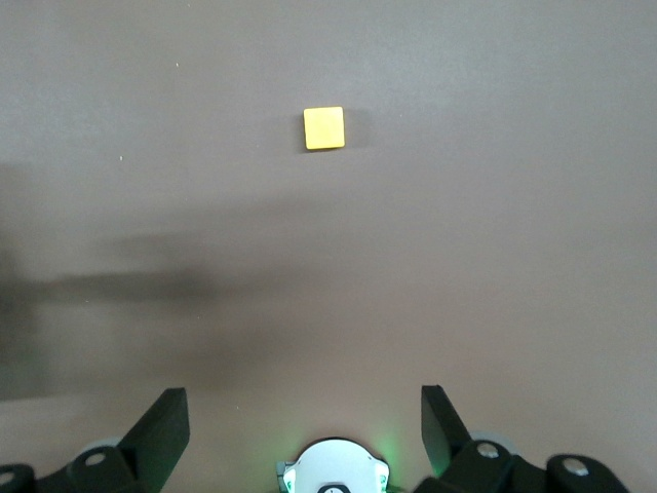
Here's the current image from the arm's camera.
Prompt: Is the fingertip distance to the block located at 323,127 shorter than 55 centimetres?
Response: yes

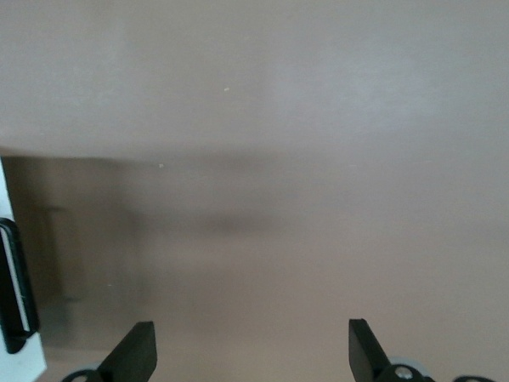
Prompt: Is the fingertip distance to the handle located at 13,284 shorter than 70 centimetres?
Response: yes

